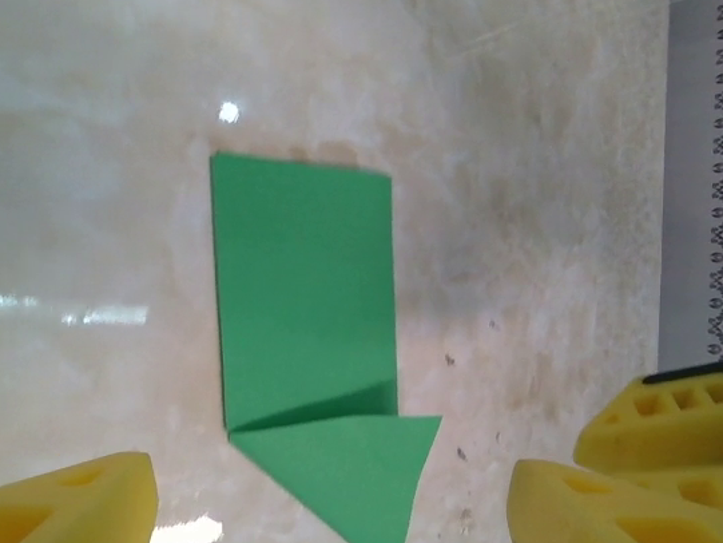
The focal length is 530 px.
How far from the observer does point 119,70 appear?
0.495 ft

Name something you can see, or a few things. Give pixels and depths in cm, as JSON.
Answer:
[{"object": "triangular point", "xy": [358, 478], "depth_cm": 22.8}]

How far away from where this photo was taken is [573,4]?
429 mm

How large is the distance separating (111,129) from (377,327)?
138mm

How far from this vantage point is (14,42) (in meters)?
0.130

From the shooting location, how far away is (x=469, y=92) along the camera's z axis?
304 mm

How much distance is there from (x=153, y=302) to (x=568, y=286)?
1.140 ft

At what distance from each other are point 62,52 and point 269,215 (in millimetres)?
82

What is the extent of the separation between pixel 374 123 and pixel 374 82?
0.061 ft

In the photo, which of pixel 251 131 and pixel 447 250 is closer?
pixel 251 131

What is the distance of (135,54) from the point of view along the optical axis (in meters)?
0.154

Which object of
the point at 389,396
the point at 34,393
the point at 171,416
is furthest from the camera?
the point at 389,396

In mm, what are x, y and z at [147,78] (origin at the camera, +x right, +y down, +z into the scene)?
(-65, -59, 157)

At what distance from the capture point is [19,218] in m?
0.131

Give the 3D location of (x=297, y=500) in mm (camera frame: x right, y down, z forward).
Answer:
(-25, 90, 202)

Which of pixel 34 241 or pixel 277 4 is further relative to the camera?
pixel 277 4

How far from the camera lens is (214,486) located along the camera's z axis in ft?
0.575

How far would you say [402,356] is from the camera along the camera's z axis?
255mm
